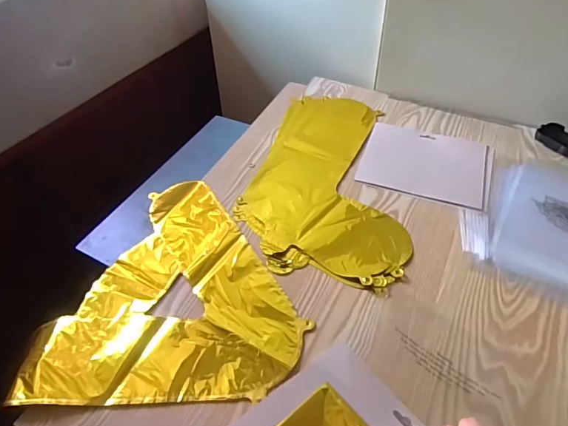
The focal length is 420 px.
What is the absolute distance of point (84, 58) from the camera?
948mm

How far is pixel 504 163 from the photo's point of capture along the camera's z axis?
726mm

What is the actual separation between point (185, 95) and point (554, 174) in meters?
0.984

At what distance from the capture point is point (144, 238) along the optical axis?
2.036 ft

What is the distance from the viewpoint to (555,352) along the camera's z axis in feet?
1.695

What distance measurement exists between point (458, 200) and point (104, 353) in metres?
0.549

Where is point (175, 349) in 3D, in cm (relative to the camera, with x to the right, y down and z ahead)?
(-13.3, 16.3, 51.2)

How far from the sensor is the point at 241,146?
0.780 meters

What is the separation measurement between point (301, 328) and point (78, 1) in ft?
2.865

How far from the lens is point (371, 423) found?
43.3cm

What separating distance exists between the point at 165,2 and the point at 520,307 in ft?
3.542

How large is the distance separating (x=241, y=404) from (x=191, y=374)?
6.7 centimetres

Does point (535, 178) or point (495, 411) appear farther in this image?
point (535, 178)

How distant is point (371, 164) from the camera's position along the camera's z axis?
729 mm

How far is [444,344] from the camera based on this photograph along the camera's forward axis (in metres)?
0.522

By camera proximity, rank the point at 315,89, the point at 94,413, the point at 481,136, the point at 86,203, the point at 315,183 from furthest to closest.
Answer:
the point at 86,203, the point at 315,89, the point at 481,136, the point at 315,183, the point at 94,413

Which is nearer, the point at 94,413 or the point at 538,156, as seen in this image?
the point at 94,413

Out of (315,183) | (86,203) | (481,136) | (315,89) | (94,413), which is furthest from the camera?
(86,203)

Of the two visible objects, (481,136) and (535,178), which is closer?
(535,178)

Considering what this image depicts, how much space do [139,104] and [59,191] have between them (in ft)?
1.131

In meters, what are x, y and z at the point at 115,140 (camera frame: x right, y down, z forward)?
(-0.480, -0.206, 1.132)

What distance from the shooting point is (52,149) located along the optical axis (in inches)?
37.50

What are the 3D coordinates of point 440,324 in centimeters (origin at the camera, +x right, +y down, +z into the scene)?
(18.7, 13.2, 53.9)
